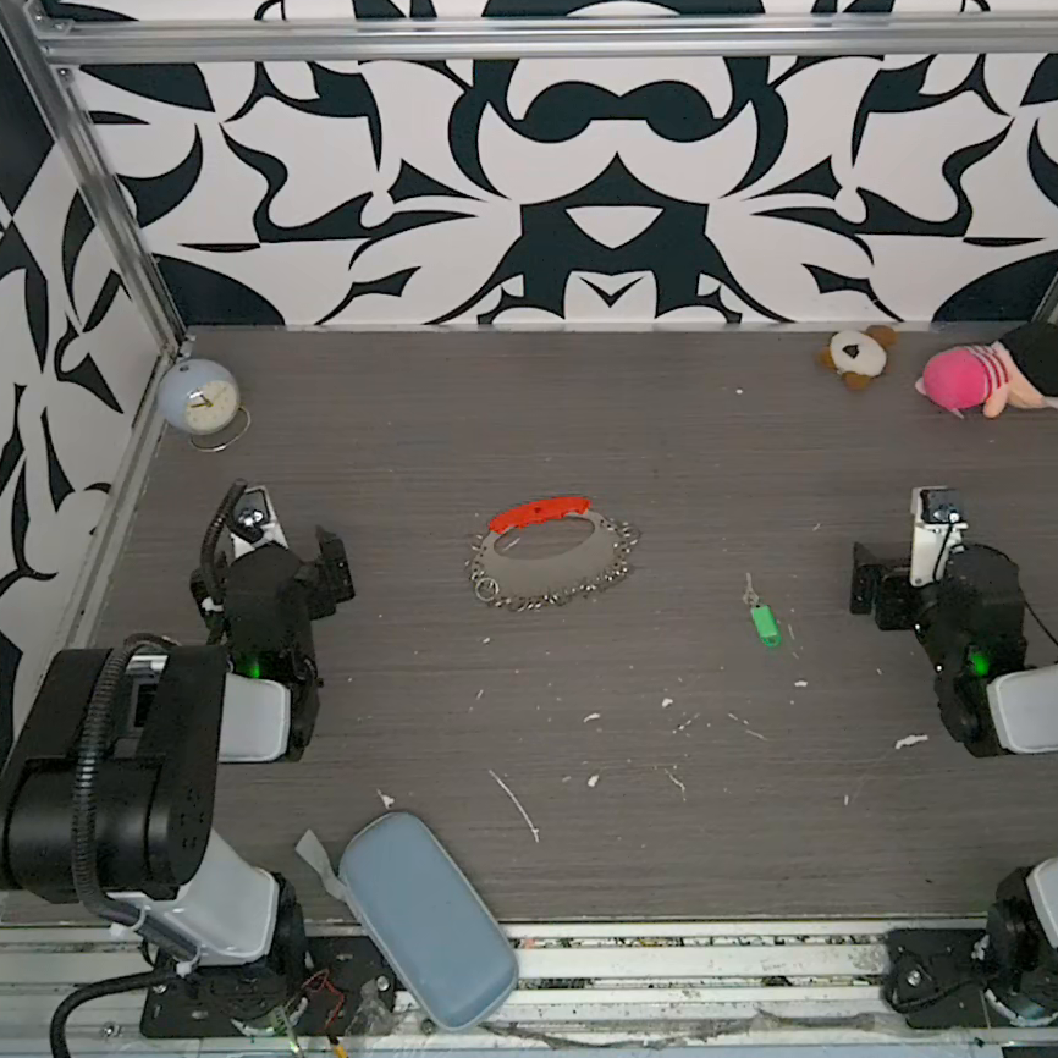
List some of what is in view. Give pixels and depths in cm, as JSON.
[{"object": "key with green tag", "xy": [765, 621], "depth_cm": 97.3}, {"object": "pink doll black hair", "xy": [1035, 364], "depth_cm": 112.0}, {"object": "blue grey glasses case", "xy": [396, 871], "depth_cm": 78.7}, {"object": "brown white plush dog", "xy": [857, 358], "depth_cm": 118.2}]
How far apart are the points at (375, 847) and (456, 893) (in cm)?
8.3
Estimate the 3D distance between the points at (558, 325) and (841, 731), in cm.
64.4
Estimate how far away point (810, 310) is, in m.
1.277
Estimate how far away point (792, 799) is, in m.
0.856
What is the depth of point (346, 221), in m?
1.155
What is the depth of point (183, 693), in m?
0.503
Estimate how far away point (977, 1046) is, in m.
0.730
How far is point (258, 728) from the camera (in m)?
0.658
